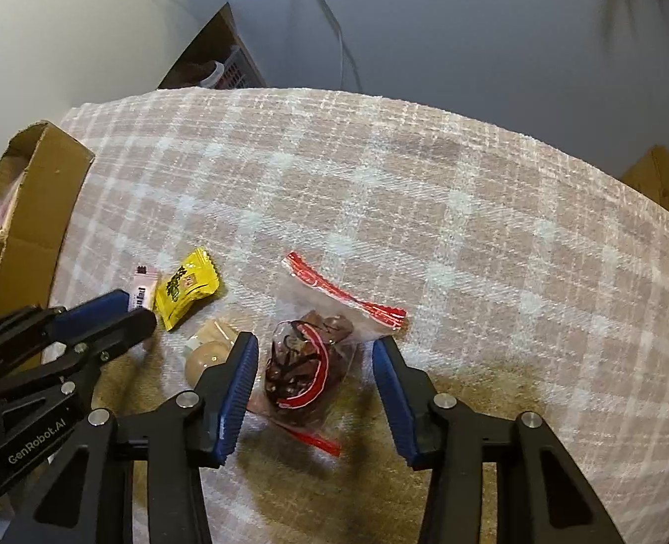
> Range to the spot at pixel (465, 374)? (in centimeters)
12.2 cm
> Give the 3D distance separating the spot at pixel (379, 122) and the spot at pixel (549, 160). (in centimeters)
10.0 cm
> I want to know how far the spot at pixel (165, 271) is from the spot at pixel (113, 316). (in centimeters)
4.5 cm
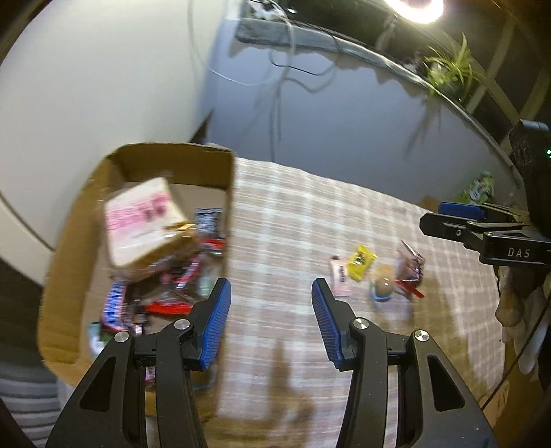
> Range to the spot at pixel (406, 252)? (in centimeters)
27.4 cm
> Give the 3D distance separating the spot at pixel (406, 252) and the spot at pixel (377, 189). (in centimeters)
62.9 cm
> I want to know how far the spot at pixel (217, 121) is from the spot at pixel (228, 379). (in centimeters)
73.0 cm
